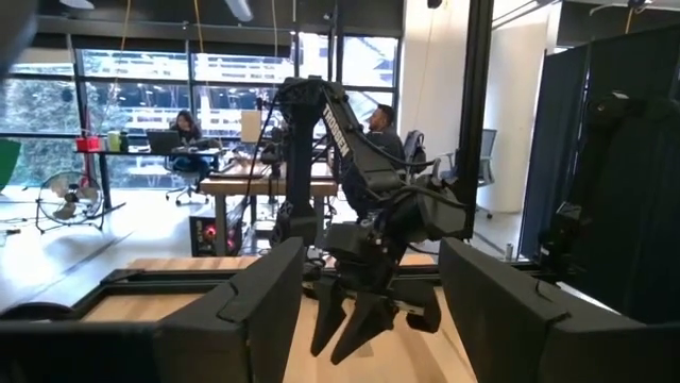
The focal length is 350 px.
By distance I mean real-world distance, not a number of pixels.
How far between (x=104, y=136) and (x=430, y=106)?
3.631 m

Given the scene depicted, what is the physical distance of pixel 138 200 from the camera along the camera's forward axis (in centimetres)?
406.9

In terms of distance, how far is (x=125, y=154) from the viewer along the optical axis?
11.960ft

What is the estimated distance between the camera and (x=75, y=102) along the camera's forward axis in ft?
13.445

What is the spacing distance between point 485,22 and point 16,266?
358.0cm

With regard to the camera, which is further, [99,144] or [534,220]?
[99,144]

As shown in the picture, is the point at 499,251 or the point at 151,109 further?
the point at 151,109

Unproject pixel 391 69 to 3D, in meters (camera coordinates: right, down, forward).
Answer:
(0.614, -1.562, 4.295)

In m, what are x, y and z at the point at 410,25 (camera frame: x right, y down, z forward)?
(0.806, -2.001, 4.041)

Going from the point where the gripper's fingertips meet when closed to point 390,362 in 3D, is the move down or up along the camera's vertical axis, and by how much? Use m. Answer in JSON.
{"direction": "down", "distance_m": 0.232}

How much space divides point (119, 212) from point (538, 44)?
5069mm

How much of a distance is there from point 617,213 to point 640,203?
14.6 centimetres

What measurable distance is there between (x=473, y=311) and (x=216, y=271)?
0.761 metres

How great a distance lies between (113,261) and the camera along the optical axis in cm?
278.8

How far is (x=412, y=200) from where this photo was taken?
372 millimetres

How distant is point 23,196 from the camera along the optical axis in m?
3.749

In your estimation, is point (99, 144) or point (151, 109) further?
point (151, 109)

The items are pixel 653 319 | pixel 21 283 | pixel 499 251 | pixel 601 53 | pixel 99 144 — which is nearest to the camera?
pixel 653 319

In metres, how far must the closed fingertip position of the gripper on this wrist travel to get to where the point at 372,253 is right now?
0.266

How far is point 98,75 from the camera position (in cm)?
409.4

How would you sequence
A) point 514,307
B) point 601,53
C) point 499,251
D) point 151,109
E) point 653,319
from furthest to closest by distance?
point 151,109 > point 499,251 > point 601,53 > point 653,319 > point 514,307

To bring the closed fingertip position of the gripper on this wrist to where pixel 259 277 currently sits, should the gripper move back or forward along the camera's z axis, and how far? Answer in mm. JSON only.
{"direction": "back", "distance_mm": 33}

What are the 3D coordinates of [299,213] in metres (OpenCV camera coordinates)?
(-0.086, 0.037, 0.690)

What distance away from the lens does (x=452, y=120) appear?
13.167 feet

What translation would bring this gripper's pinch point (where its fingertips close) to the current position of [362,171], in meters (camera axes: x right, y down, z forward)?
(0.015, -0.048, 0.320)

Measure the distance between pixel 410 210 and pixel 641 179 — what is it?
7.603 ft

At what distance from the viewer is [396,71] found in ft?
14.085
